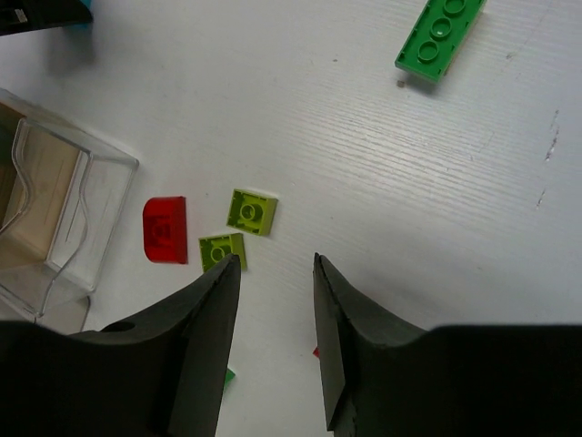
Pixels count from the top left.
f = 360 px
Starting at the green brick near (446, 22) in the picture, which direction, right or left, leads horizontally to the binned red lego near (165, 213)?
A: right B: left
B

If you slide a card upward over the picture from the bottom, which of the green brick near (446, 22) or the binned red lego near (165, 213) disappears sooner?
A: the binned red lego B: the green brick
A

In a vertically flipped version of this photo, is the binned red lego near (165, 213) on the right or left?
A: right B: left
B

If the green brick near (446, 22) were shoved to the left across the picture, would it head toward the edge or the middle?
A: the edge B: the middle
B

